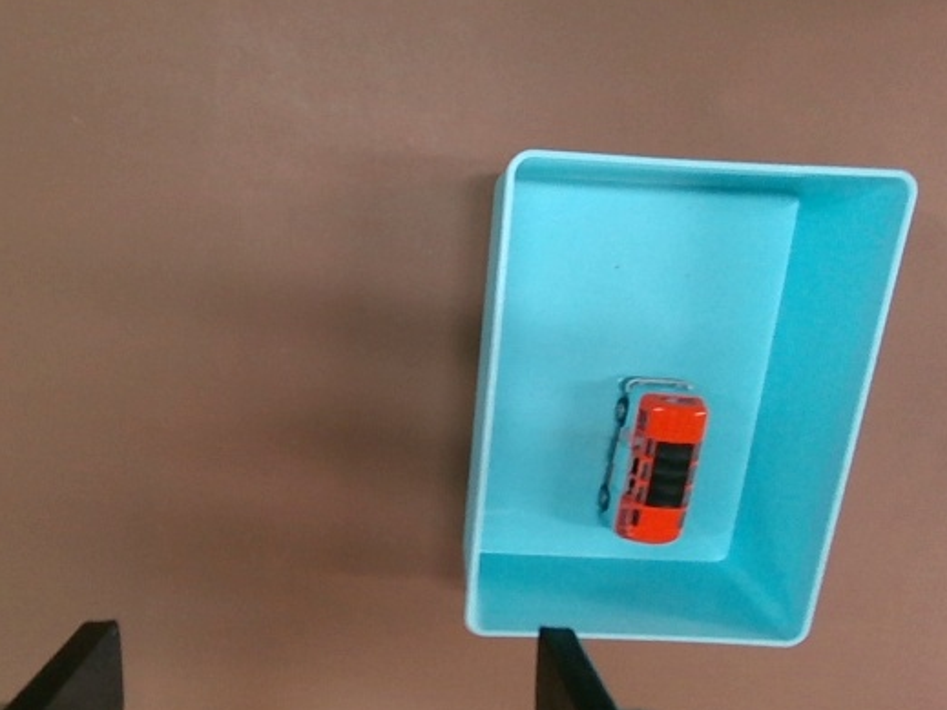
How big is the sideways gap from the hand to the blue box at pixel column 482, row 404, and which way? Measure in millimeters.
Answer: Maybe 81 millimeters to the right.
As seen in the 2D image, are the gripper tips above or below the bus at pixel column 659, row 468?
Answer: In the 2D image, the gripper tips are below the bus at pixel column 659, row 468.
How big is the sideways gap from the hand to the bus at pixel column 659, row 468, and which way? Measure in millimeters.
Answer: Maybe 212 millimeters to the right.
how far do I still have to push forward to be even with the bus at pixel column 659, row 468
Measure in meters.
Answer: Something like 0.336 meters.
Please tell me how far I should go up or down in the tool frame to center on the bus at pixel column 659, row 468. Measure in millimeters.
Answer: Move the gripper 37 millimeters down.
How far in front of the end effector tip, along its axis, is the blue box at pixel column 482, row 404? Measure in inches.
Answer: Roughly 12.3 inches ahead of the tips.
